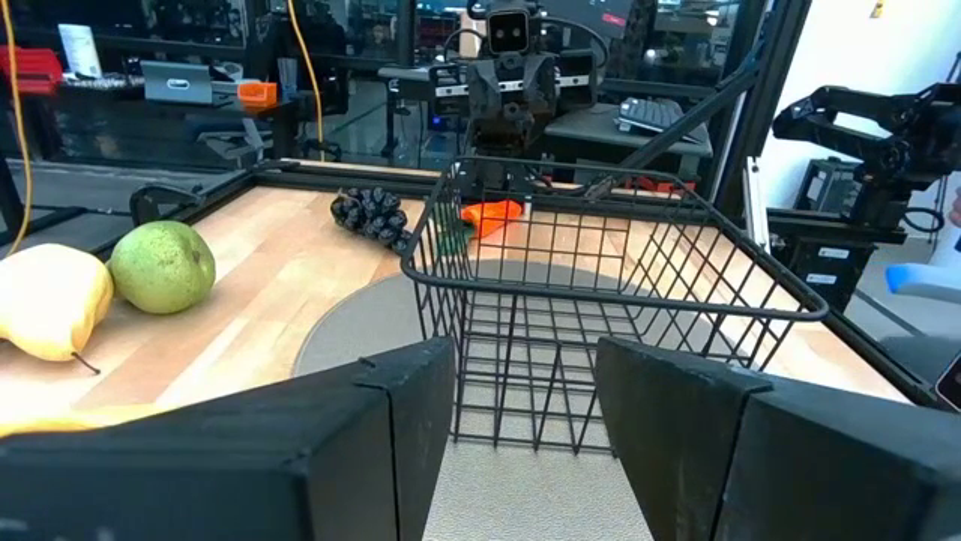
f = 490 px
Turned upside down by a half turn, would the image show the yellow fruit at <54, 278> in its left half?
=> no
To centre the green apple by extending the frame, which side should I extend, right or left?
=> left
